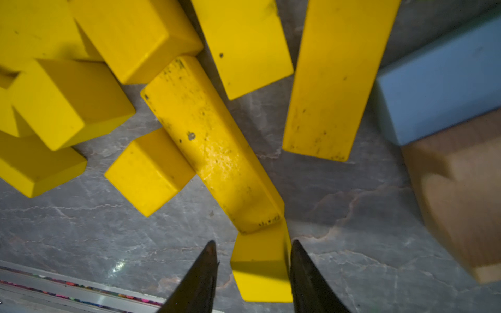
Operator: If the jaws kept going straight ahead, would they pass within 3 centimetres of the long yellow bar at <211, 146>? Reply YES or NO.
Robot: NO
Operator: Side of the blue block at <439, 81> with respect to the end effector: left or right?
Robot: right
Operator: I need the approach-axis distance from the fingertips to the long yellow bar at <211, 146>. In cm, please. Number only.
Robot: 1.7
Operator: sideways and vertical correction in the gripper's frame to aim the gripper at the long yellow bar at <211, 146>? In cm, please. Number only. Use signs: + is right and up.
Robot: (-2.1, 5.1)
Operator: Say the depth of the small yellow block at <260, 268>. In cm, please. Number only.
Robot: 8.7
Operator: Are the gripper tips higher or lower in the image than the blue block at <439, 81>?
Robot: lower
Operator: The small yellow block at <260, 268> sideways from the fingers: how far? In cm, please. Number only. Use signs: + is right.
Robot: 0.4
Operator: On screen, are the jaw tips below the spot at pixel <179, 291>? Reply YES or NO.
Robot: NO
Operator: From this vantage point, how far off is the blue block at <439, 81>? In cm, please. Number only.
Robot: 6.3
